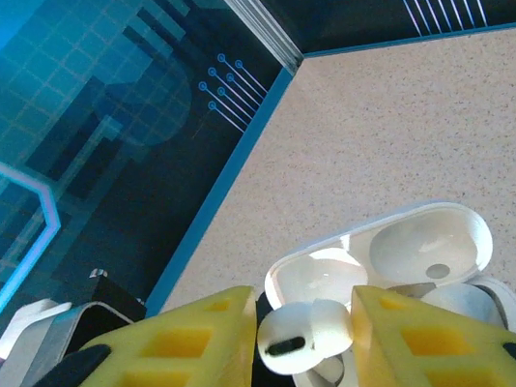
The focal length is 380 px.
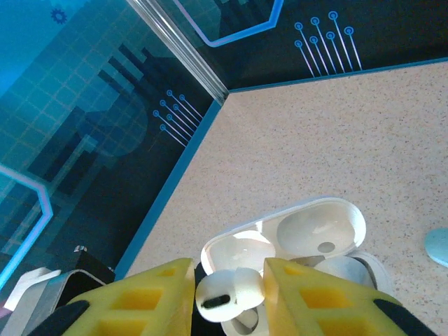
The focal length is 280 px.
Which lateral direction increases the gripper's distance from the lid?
left
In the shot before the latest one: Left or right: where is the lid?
right
